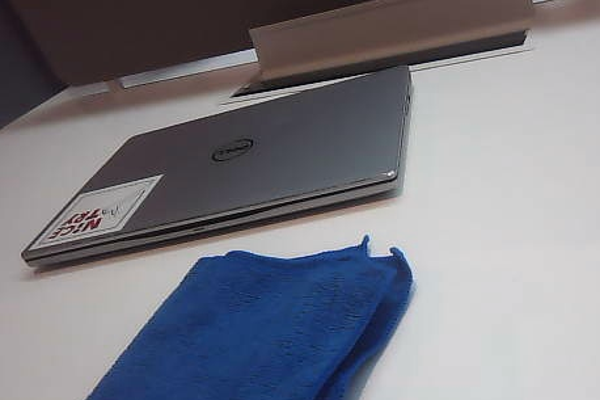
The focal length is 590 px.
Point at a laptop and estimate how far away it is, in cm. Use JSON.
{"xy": [316, 147], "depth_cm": 50.3}
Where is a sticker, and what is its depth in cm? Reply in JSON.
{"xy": [101, 211], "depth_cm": 51.7}
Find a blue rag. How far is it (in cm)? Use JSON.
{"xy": [237, 370], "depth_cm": 29.8}
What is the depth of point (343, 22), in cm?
76.9
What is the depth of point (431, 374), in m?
0.282
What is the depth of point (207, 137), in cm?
60.6
